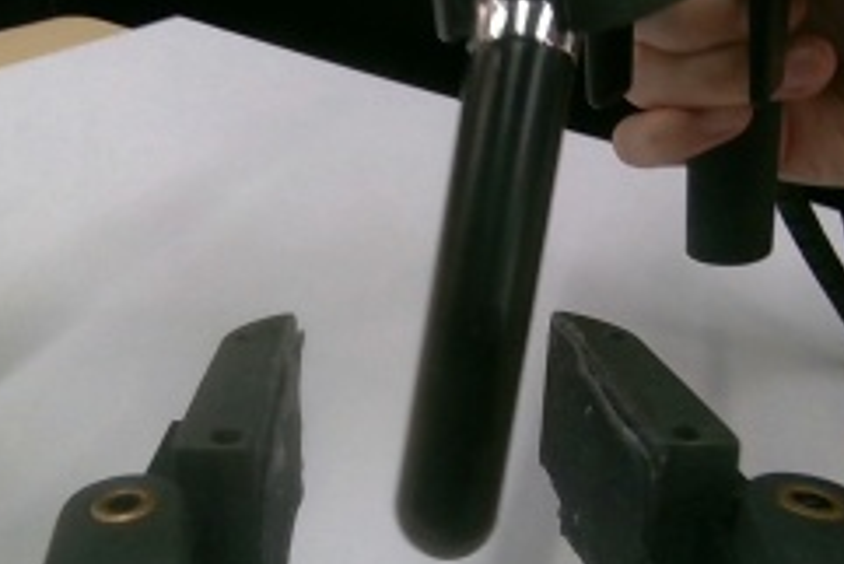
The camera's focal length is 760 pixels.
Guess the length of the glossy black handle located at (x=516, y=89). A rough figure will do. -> Around 8 cm.
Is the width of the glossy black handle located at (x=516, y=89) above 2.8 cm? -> No.
